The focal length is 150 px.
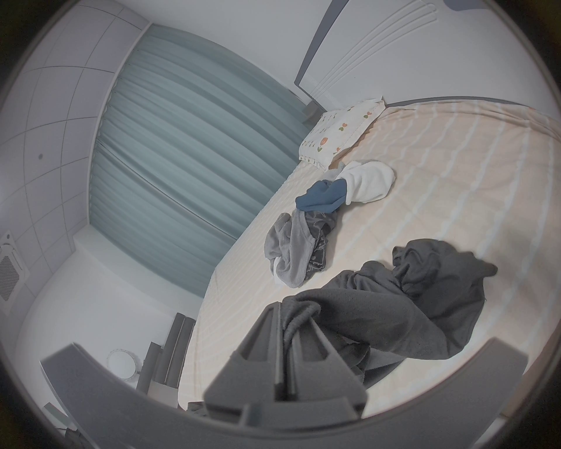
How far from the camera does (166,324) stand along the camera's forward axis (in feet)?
6.343

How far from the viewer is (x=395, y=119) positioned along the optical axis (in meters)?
0.418

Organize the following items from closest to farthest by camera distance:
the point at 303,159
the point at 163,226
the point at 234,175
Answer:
the point at 303,159
the point at 234,175
the point at 163,226

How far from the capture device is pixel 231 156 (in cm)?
143.4

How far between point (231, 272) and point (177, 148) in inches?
55.49

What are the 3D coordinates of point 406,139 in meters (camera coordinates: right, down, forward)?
(0.387, -0.258, 0.337)

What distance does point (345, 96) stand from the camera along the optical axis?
0.642 metres

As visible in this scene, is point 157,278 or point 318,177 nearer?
point 318,177

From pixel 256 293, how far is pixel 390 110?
95.0cm

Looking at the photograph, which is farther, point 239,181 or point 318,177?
point 239,181

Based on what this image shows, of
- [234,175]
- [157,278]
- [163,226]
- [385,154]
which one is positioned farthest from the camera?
[157,278]

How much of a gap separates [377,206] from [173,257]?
262.6 cm

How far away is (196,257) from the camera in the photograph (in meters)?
2.055

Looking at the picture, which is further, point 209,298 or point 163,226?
point 163,226

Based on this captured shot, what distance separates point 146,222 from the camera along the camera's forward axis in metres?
1.714

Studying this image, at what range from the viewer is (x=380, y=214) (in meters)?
0.319

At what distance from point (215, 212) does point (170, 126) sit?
3.604ft

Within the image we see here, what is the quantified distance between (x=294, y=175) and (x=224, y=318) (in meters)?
1.041

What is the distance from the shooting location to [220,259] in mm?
2088

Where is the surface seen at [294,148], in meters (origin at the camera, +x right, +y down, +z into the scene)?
(0.150, -0.780, 1.442)

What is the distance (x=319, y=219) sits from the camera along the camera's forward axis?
394mm

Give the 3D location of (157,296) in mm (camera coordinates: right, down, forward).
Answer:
(-2061, 1216, 1975)

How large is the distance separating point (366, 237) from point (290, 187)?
0.758 m
